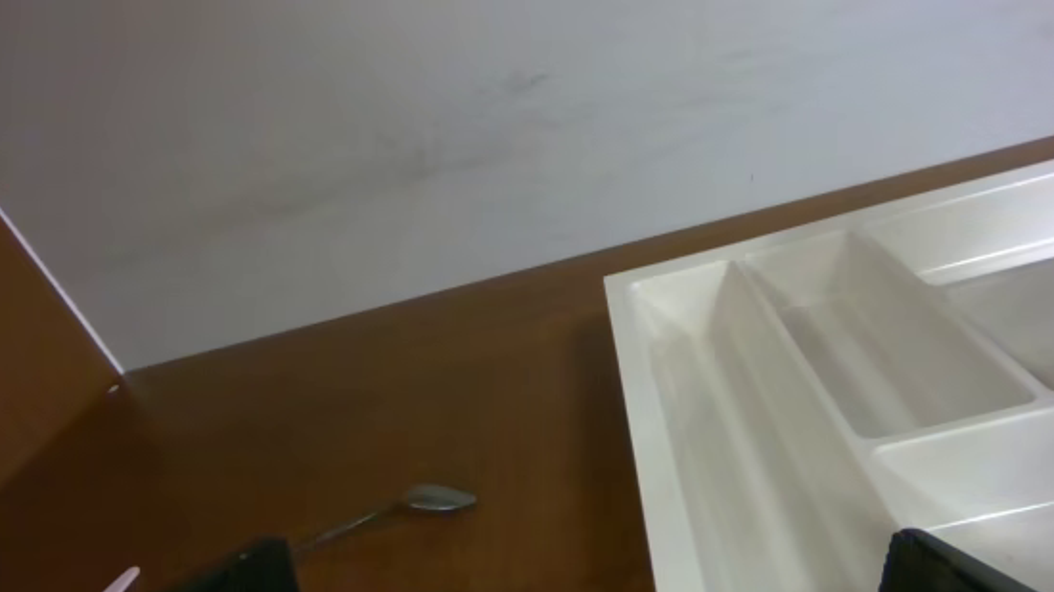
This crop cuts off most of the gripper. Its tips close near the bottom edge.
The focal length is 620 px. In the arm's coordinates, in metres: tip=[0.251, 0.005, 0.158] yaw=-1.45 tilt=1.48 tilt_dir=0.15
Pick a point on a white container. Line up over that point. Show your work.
White container: pixel (913, 364)
Spot straight below the gripper: below the image
Gap right in the image: about 0.147 m
Gap up in the image: about 0.235 m
Image right, in the arm's axes = (cos(yaw), sin(yaw)) = (cos(-1.45), sin(-1.45)) = (0.121, -0.993)
Image up, in the arm's axes = (-sin(yaw), cos(yaw)) = (0.993, 0.121)
Move = gap right * image right + gap up * image up = 0.147 * (0.121, -0.993) + 0.235 * (0.993, 0.121) = (0.251, -0.118) m
Target = tip + move = (0.251, 0.005) + (0.251, -0.118) = (0.502, -0.113) m
Distance to move = sqrt(0.251^2 + (-0.118)^2) = 0.277 m
Already lined up (within 0.02 m)? 0.277 >= 0.02, so no
